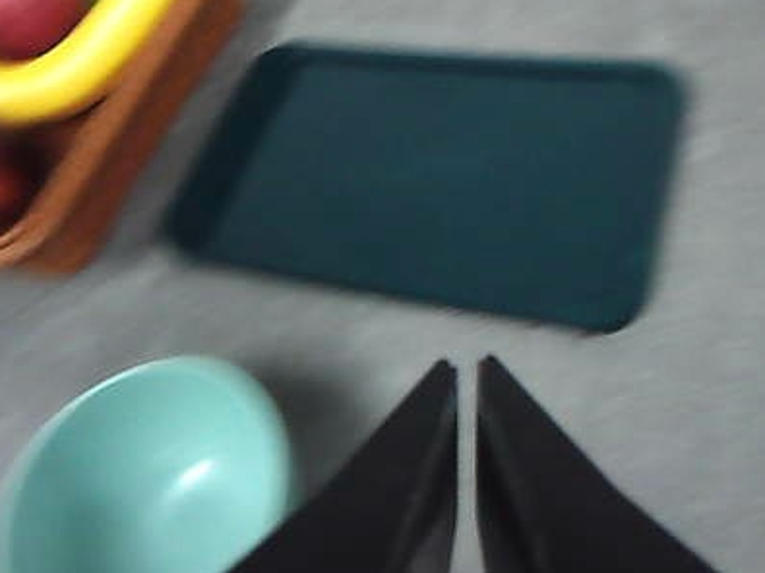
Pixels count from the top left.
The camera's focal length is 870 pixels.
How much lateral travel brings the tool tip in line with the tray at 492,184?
Right: 15 mm.
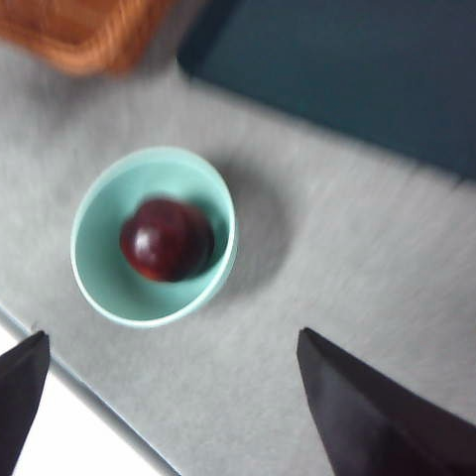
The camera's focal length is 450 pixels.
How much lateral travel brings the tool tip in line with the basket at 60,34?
Left: 114 mm.
